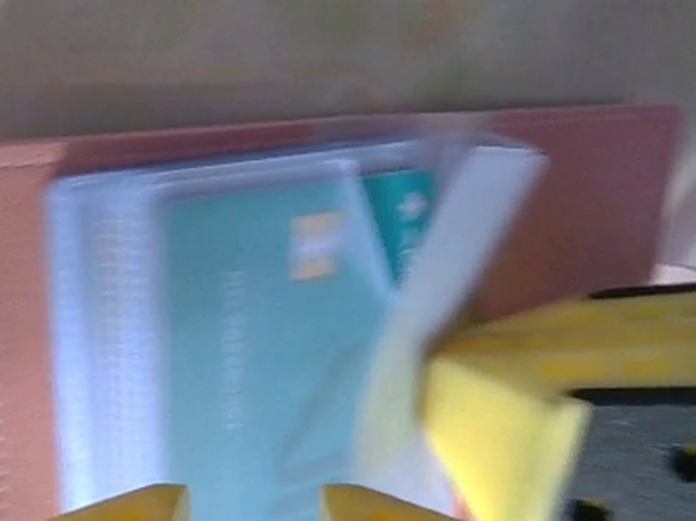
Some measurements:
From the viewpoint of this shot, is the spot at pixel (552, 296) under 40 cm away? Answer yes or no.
yes
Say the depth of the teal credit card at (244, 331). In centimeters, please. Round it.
About 12 cm from the camera.
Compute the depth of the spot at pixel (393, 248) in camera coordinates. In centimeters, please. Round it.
It's roughly 14 cm from the lens.
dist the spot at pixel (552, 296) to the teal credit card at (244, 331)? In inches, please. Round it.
Approximately 3 in.
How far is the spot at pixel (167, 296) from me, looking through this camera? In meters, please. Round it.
Roughly 0.11 m from the viewpoint.
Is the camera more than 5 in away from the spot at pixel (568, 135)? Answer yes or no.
yes
